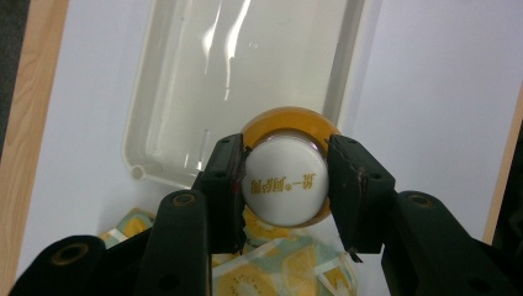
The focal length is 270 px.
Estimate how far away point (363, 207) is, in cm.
7.6
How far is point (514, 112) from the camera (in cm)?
25.4
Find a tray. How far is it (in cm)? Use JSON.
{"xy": [185, 93], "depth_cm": 29.5}
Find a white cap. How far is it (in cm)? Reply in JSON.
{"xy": [284, 180], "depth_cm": 9.6}
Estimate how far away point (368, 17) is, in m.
0.273
